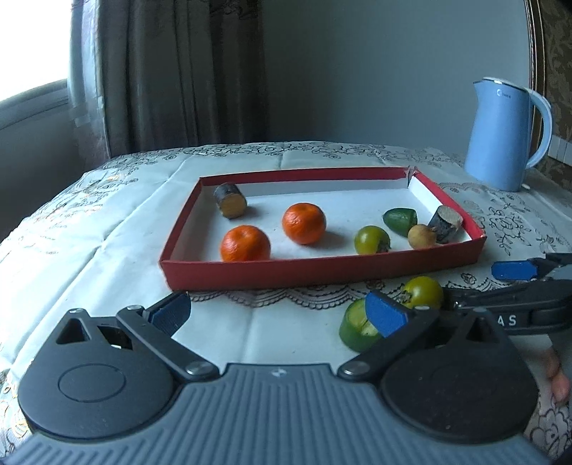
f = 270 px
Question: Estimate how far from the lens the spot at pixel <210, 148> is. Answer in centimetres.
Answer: The depth is 61.2 centimetres.

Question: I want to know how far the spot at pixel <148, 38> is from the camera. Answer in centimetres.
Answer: I'd say 58.7 centimetres.

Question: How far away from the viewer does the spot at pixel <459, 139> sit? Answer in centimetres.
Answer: About 91.2 centimetres.

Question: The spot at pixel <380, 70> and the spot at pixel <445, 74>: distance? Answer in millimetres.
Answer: About 293 millimetres apart.

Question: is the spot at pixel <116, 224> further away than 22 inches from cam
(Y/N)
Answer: N

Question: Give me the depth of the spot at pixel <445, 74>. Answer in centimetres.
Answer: That's 80.7 centimetres.

